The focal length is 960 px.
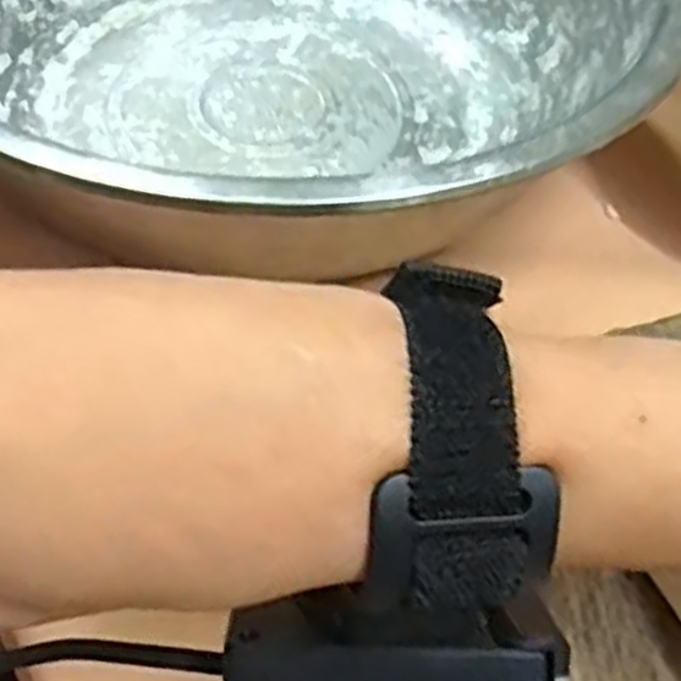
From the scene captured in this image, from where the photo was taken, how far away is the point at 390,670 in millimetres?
215

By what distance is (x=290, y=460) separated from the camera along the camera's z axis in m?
0.168

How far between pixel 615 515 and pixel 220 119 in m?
0.329

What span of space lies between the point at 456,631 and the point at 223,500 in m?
0.075

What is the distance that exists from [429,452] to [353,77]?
34.6 centimetres

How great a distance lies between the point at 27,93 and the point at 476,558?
0.359 m

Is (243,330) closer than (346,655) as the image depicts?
Yes

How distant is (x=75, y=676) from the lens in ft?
0.930

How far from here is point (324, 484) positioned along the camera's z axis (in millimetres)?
172

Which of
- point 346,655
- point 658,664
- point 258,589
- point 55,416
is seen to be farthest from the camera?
point 658,664

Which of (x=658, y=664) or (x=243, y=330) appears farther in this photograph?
(x=658, y=664)

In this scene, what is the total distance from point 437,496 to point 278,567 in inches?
1.23

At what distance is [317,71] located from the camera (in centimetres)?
48.7

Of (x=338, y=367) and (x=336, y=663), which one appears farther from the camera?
(x=336, y=663)

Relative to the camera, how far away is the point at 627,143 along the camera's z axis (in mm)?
460

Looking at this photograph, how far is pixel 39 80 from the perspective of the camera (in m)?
0.460

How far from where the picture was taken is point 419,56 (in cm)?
50.2

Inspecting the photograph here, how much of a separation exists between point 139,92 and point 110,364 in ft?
1.109

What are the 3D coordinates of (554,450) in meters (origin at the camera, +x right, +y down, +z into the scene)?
(0.039, 0.020, 0.184)

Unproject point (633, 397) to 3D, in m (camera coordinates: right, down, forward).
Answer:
(0.056, 0.011, 0.191)

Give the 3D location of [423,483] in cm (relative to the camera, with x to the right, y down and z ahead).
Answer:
(1.5, 2.5, 17.7)

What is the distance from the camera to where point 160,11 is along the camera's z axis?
0.511 m

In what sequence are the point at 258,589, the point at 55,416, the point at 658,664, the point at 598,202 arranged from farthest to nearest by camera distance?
the point at 598,202 > the point at 658,664 > the point at 258,589 > the point at 55,416
